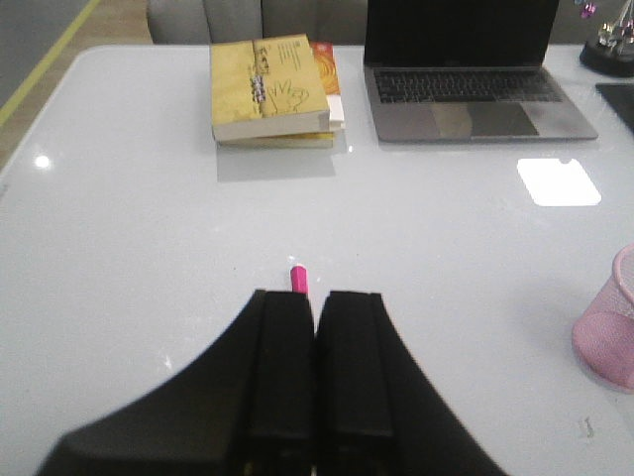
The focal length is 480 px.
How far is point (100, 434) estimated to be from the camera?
65mm

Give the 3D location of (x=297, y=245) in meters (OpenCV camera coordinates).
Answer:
(-0.022, 0.031, 0.517)

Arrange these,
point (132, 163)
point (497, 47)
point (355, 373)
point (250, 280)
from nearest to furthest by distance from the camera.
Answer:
point (355, 373), point (250, 280), point (132, 163), point (497, 47)

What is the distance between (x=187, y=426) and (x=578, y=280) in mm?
507

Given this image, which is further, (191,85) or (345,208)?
(191,85)

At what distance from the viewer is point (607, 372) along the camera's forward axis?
1.355 feet

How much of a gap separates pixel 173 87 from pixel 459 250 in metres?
0.485

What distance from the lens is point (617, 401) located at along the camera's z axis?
1.321ft

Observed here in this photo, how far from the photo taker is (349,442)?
0.072 meters

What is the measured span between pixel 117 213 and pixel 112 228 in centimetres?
2.4

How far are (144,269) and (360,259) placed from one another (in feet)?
0.721

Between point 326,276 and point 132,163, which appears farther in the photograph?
point 132,163

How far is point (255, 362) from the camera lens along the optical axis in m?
0.088

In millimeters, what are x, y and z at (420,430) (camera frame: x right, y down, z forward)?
(15, 32, 73)

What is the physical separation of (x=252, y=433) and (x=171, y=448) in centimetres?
1.4

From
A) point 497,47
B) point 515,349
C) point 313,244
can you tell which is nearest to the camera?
point 515,349

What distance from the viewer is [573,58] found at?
0.823 metres

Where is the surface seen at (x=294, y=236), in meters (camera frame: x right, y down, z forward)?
(-0.025, 0.022, 0.526)

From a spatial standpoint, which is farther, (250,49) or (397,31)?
(397,31)

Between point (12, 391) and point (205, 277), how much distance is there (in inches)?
7.17

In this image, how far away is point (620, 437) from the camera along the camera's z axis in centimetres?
38.2

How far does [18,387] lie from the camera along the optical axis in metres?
0.403

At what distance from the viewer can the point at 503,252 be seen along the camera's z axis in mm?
514
